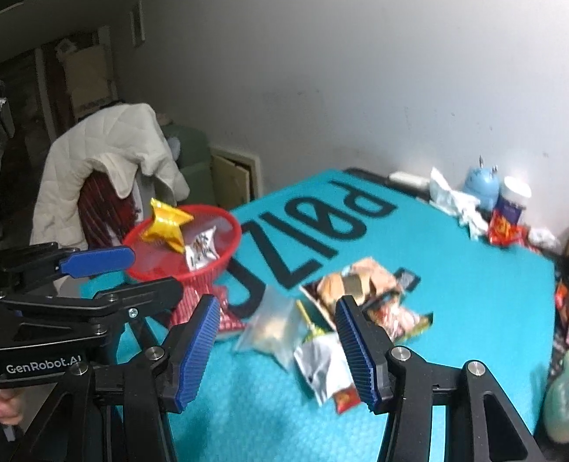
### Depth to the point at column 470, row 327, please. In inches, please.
10.4

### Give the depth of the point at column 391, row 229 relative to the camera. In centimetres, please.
44.4

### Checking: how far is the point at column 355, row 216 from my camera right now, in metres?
0.484

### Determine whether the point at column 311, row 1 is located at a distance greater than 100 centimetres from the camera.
no

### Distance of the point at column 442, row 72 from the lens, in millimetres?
430

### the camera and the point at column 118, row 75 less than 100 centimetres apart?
no

